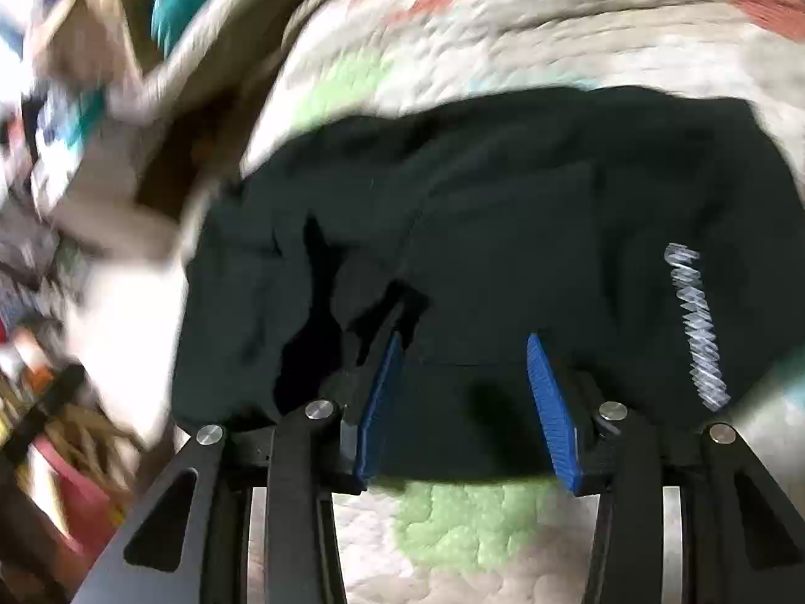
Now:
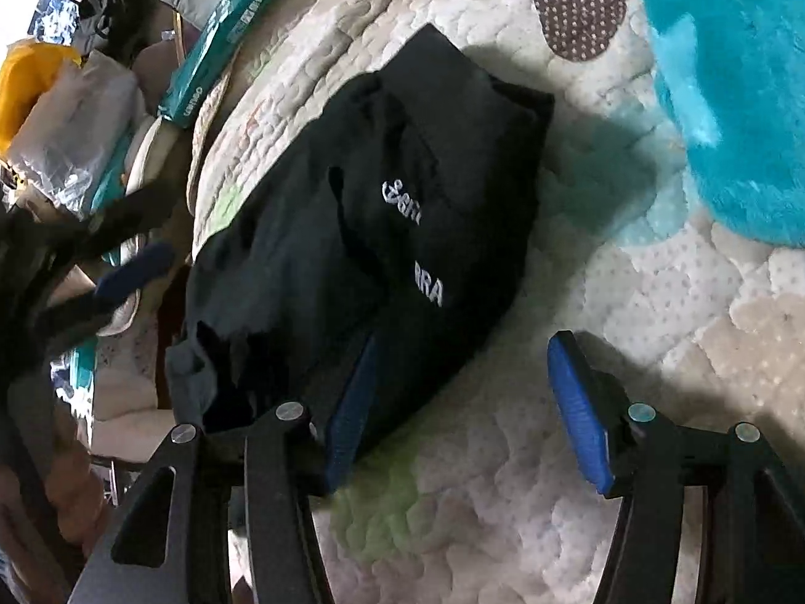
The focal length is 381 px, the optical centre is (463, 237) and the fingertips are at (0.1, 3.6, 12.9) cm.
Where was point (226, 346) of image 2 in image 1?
[333, 256]
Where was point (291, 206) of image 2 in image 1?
[506, 155]
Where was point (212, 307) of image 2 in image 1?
[317, 193]
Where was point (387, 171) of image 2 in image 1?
[687, 234]
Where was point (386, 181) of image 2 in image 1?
[678, 242]
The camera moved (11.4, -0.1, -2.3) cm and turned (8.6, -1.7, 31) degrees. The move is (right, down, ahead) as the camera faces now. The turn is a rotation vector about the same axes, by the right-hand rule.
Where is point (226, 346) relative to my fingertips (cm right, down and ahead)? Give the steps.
Same point in image 1: (333, 256)
Lens distortion: too large to triangulate
Estimated depth: about 20.2 cm
Right of the camera: about -15.2 cm
Down from the camera: about 6.9 cm
From the fingertips = (right, down, depth) - fingertips = (-15.2, 6.9, 20.2) - (0.1, 3.6, 12.9) = (-15.3, 3.3, 7.3) cm
Would the fingertips close on that exact spot? no
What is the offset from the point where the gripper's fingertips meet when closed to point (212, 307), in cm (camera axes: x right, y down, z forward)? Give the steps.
Same point in image 1: (317, 193)
Lens distortion: too large to triangulate
Estimated depth: about 23.8 cm
Right of the camera: about -18.9 cm
Down from the camera: about 5.3 cm
From the fingertips = (right, down, depth) - fingertips = (-18.9, 5.3, 23.8) - (0.1, 3.6, 12.9) = (-19.0, 1.7, 10.9) cm
Would the fingertips close on that exact spot? no
